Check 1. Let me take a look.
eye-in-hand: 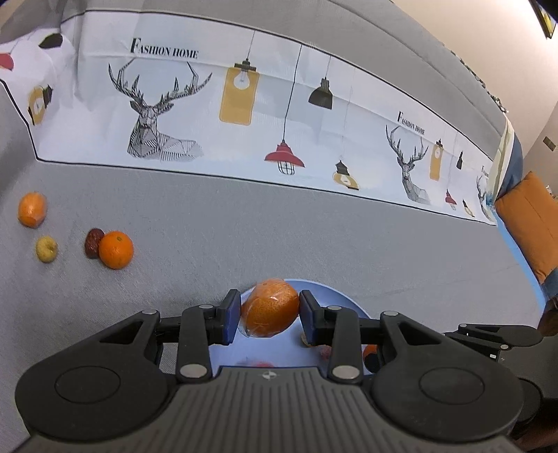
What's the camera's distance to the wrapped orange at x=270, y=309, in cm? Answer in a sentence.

I'd say 14.2 cm.

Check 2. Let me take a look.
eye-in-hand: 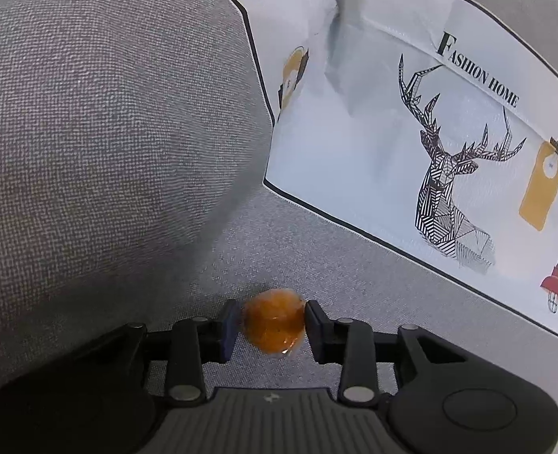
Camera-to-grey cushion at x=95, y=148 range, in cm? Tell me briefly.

About 7.2 cm from the camera.

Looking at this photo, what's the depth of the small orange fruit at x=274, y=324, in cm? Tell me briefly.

Looks like 14.7 cm.

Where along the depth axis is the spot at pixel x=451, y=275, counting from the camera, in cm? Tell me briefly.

Approximately 25.1 cm.

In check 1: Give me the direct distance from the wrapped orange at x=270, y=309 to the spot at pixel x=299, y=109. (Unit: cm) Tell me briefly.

Somewhere around 43.7 cm.

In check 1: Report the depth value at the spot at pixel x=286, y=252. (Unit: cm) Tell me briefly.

Around 33.1 cm.

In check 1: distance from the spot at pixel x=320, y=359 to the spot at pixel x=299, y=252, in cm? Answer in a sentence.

That's roughly 14.3 cm.

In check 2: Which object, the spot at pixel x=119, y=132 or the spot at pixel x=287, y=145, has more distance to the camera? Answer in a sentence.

The spot at pixel x=287, y=145 is more distant.

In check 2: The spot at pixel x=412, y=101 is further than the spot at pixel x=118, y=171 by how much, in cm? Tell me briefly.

Close to 20.1 cm.

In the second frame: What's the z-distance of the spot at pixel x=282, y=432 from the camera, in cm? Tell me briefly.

4.8 cm from the camera.

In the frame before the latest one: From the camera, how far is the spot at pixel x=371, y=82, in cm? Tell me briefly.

Close to 49.5 cm.

